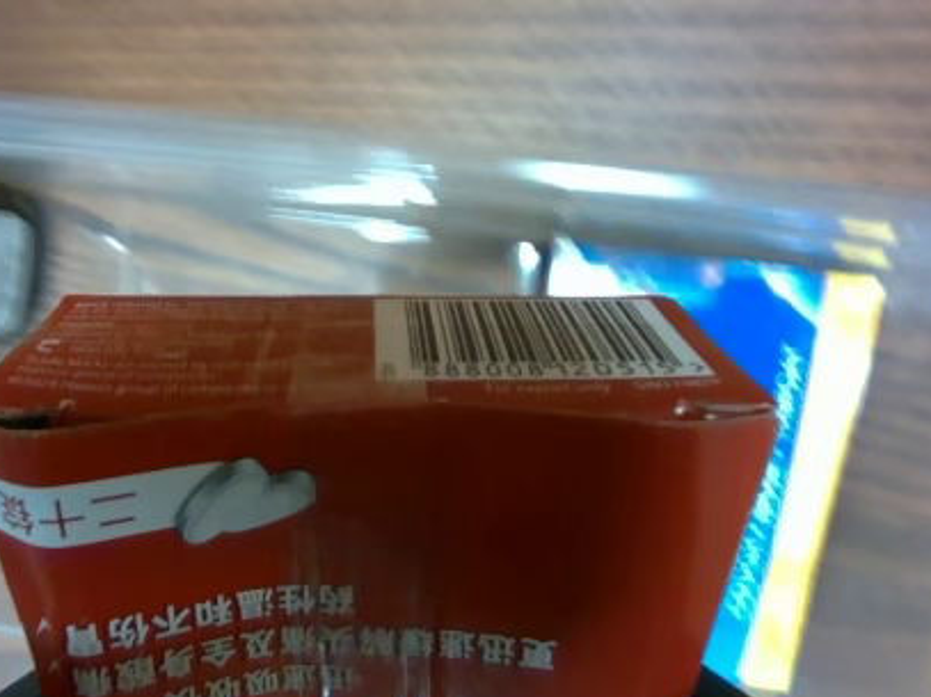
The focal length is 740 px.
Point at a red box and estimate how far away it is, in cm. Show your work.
Pixel: (367, 510)
Endpoints: (1, 558), (733, 558)
Apparent size = 733 - 1 = 732 px
True size ≈ 6.5 cm
Distance = focal length · true size / apparent size = 740 · 6.5 / 732 = 6.6 cm
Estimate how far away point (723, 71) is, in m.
0.209
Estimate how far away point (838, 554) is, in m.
0.227
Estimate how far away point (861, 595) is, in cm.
22.8
